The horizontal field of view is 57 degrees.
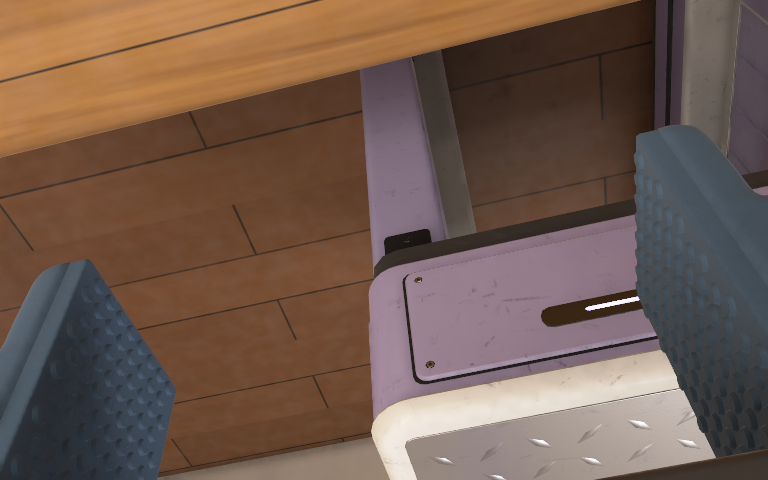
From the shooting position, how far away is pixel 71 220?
144.7 cm

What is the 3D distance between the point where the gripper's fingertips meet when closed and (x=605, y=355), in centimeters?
28.5

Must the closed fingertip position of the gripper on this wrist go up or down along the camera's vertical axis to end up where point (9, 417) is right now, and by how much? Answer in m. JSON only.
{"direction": "down", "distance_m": 0.018}

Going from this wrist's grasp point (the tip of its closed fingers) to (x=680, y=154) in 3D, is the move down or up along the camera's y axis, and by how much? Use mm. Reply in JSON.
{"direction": "up", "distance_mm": 20}

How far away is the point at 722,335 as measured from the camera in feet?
0.31

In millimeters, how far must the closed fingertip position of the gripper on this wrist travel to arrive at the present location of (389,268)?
348

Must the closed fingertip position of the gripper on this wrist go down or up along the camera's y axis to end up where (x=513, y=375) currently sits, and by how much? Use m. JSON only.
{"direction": "down", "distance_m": 0.068}

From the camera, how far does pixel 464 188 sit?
1.21 m

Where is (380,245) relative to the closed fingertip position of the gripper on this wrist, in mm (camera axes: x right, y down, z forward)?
(-1, -2, 424)

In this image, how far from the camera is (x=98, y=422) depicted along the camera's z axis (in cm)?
11.5

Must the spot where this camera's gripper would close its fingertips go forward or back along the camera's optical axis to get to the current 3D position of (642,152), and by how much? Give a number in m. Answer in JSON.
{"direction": "back", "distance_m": 0.019}

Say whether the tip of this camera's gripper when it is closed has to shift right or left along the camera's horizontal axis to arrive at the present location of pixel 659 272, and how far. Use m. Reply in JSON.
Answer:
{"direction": "right", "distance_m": 0.047}

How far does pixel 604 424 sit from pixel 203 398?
1.58 m

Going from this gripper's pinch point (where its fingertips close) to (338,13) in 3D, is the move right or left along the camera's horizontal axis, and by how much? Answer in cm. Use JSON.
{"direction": "left", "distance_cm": 2.8}

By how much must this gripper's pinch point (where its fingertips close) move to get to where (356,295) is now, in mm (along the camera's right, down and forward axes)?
(-62, 121, 1496)

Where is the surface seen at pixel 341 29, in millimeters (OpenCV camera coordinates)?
(-28, -136, 457)

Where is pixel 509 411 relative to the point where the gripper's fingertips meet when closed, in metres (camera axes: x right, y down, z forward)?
(0.069, 0.086, 0.249)

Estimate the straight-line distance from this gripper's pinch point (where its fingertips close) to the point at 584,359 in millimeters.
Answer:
282

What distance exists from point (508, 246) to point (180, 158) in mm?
1034

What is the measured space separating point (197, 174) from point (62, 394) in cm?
133.6
